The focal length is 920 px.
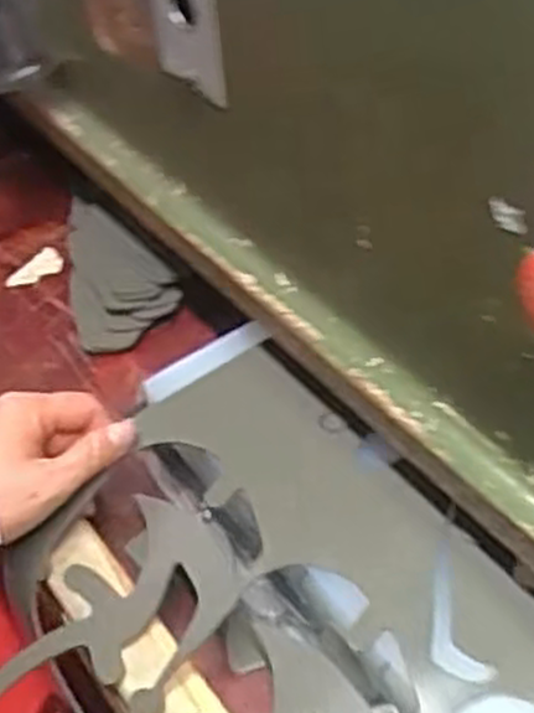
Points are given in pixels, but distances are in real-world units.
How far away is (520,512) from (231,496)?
0.157m

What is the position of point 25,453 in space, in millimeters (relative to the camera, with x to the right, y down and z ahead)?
(-121, 47, 498)

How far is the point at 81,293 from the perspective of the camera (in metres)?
0.690

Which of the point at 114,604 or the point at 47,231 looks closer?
the point at 114,604

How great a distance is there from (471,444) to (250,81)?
21.5 centimetres

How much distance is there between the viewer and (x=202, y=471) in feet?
1.697

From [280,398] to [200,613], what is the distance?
0.126m

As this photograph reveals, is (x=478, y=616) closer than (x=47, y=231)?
Yes

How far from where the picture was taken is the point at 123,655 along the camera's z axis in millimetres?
473

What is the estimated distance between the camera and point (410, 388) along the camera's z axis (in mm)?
463

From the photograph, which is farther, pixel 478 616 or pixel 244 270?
pixel 244 270

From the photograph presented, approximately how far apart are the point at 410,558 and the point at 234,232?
0.720 feet

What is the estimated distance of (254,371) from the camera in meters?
0.553

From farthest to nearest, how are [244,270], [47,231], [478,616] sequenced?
[47,231] > [244,270] > [478,616]

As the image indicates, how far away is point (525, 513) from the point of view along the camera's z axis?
1.345 ft

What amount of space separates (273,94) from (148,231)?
0.194 metres

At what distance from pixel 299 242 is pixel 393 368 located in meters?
0.095

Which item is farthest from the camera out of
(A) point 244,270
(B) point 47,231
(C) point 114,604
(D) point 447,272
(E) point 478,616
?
(B) point 47,231

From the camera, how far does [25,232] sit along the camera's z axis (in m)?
0.740

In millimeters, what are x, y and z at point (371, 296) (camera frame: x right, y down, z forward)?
(53, -31, 464)

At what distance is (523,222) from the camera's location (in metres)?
0.338

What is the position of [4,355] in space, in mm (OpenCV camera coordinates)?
(-176, -4, 658)

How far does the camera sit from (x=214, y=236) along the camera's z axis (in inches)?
22.20
